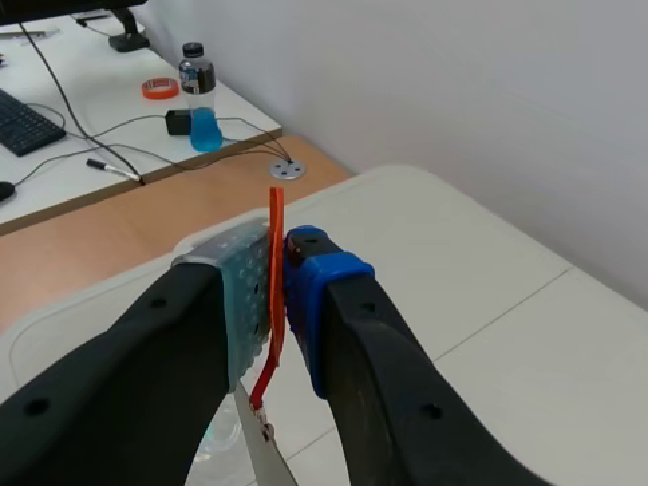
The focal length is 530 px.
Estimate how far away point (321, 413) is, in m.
0.431
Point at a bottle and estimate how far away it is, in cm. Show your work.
Position in the image: (194, 70)
Edges: (193, 42), (206, 150)
Span in pixels = √((206 − 193)² + (150 − 42)²) = 109 px
True span ≈ 22.9 cm
Depth = focal length × true span ÷ span in pixels = 530 × 22.9 ÷ 109 = 111.3 cm
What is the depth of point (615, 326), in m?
0.503
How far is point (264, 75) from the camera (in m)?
1.222
